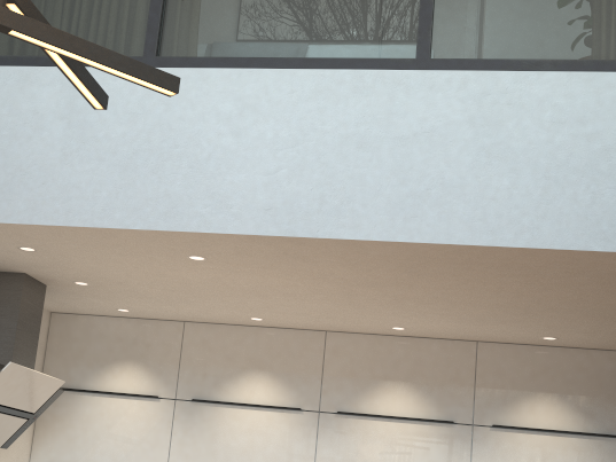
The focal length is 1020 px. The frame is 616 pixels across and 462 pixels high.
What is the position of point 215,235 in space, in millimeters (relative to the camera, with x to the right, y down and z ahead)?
(-370, 18, 4030)

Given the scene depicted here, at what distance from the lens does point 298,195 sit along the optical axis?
399 cm

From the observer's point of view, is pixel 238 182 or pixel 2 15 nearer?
pixel 2 15

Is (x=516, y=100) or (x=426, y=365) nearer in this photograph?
(x=516, y=100)

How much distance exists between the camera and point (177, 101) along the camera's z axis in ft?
13.7

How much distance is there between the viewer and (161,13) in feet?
14.2

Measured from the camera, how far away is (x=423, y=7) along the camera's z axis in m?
4.15

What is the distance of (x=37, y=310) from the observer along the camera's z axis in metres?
5.26

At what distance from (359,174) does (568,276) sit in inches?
37.8

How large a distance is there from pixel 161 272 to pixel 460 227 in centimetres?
158

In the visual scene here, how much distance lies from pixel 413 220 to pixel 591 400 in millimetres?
2299

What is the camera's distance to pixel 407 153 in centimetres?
397

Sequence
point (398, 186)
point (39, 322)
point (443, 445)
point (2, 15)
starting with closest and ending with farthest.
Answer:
point (2, 15) → point (398, 186) → point (39, 322) → point (443, 445)

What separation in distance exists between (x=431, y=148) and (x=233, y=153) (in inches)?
30.7

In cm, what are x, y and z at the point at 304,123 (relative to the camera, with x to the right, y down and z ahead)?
(-2, -43, 407)

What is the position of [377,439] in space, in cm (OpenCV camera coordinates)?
(39, 118, 573)

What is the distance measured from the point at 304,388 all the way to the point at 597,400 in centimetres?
161

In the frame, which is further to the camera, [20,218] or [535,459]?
[535,459]

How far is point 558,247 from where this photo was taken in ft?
12.4

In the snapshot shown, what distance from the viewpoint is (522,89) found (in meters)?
3.98

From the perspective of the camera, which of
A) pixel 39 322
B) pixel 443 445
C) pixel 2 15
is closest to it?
pixel 2 15

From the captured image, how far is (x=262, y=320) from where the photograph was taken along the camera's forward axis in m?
5.80

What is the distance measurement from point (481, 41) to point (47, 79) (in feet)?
5.90
